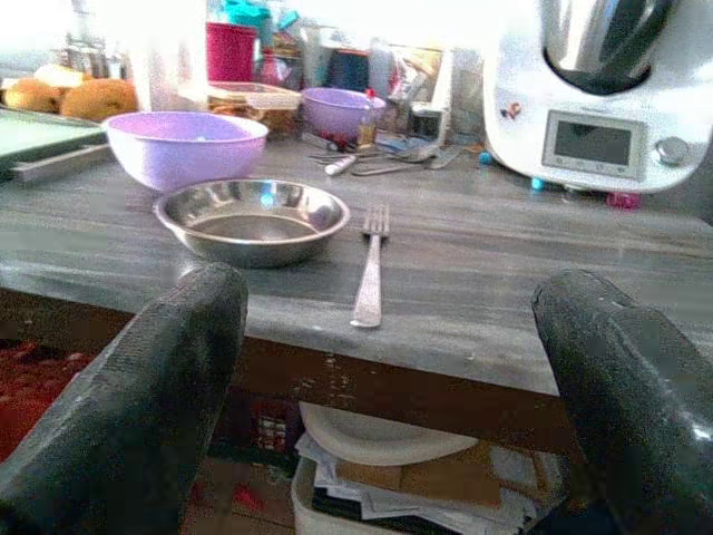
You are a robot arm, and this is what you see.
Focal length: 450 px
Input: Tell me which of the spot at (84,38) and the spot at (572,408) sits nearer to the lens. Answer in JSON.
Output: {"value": "spot at (572,408)"}
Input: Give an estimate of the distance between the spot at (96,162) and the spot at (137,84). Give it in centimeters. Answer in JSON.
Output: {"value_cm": 10.7}
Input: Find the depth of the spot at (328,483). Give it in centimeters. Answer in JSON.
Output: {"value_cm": 69.6}
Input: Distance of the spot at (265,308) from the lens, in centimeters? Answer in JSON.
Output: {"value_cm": 26.4}
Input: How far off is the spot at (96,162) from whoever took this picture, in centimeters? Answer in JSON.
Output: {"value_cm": 48.5}
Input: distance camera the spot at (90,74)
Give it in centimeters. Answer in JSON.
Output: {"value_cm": 75.3}
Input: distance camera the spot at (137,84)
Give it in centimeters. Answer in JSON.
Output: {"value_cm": 51.8}
